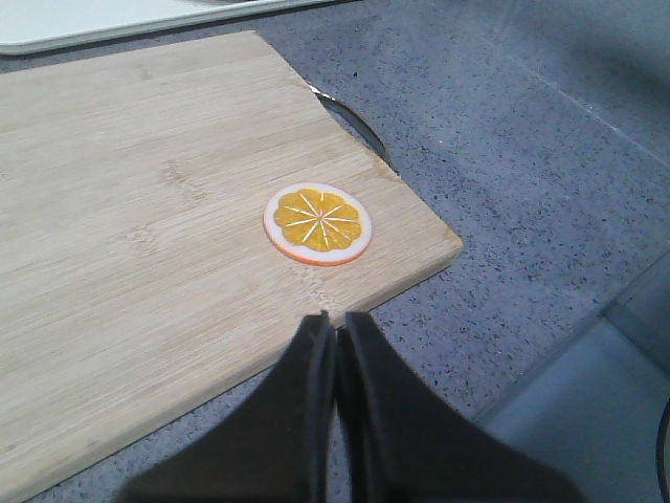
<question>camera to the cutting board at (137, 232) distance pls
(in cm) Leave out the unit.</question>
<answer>25.5</answer>
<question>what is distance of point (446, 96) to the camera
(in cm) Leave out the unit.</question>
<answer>40.9</answer>
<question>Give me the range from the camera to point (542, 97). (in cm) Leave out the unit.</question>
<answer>43.0</answer>
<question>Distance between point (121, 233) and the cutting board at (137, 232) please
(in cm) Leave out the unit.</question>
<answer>0.7</answer>
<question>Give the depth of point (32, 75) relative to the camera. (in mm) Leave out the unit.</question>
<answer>318</answer>
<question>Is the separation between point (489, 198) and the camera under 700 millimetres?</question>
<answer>Yes</answer>
